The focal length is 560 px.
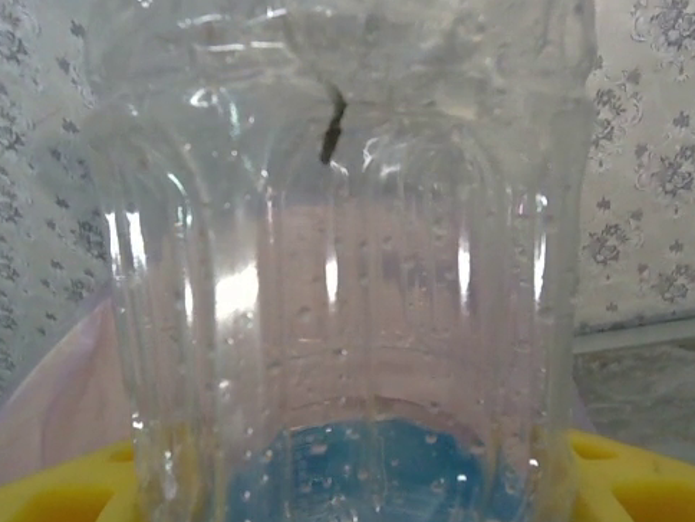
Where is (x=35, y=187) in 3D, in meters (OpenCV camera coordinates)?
(-0.281, -0.066, 0.505)

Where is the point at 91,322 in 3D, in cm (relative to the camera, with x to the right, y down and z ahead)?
(-14.2, 3.4, 31.3)

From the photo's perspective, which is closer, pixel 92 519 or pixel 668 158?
pixel 92 519

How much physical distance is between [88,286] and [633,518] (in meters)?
0.604

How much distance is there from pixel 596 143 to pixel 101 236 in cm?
44.9

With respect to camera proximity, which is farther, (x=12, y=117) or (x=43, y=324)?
(x=43, y=324)

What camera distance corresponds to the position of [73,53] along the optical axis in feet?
1.363

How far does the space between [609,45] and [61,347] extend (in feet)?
1.289

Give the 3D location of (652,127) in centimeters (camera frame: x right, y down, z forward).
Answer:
(23.1, -10.1, 41.4)

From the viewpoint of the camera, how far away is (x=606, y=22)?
36.6 centimetres

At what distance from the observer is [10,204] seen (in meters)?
0.523

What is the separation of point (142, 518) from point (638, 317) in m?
0.572

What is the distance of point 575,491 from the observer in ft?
0.243

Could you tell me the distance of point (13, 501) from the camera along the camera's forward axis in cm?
7.1

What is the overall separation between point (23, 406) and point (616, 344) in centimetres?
49.2

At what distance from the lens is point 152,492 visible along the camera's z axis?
7.7 centimetres

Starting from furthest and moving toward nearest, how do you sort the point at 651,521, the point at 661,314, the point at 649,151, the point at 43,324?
the point at 43,324, the point at 661,314, the point at 649,151, the point at 651,521

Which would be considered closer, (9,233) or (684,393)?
(684,393)

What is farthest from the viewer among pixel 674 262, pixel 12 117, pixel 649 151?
pixel 674 262

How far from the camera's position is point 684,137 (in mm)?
417

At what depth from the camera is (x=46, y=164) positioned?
0.488 m

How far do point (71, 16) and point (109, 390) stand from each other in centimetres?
26.8

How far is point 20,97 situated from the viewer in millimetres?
444
